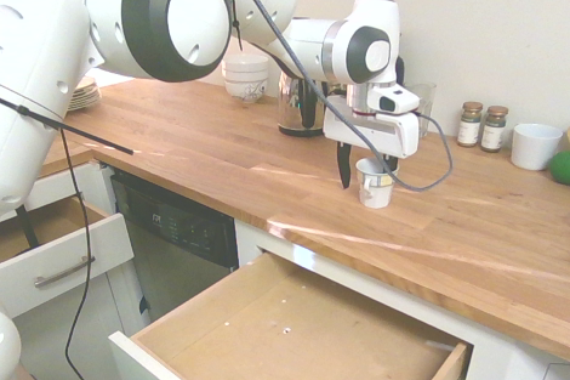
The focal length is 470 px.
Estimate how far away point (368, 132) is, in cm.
87.1
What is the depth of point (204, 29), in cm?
39.9
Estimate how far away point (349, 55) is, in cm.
70.9
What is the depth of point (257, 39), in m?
0.58
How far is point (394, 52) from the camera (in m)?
0.80
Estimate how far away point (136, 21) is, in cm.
38.1
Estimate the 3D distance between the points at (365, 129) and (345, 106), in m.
0.06
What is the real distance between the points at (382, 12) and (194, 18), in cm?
46.1
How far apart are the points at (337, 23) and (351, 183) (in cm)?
33.2
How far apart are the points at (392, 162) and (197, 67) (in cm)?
52.5
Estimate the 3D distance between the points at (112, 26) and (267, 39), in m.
0.23
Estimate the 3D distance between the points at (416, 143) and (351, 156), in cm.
14.9
